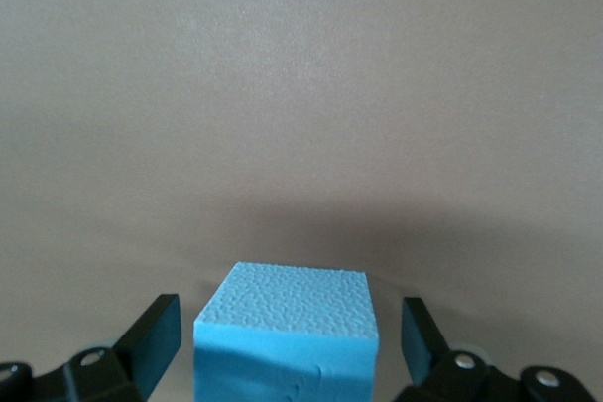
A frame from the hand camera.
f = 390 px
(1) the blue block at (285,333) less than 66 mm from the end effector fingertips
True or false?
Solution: True
